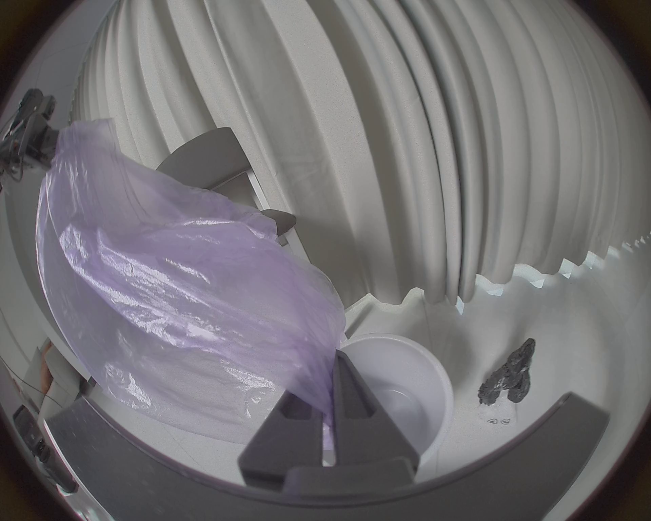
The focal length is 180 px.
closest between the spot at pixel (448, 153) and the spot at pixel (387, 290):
spot at pixel (448, 153)
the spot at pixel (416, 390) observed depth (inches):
10.9
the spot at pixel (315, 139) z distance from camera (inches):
15.2
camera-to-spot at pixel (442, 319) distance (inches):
18.9
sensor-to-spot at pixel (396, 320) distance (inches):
21.7
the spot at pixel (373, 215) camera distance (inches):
17.0
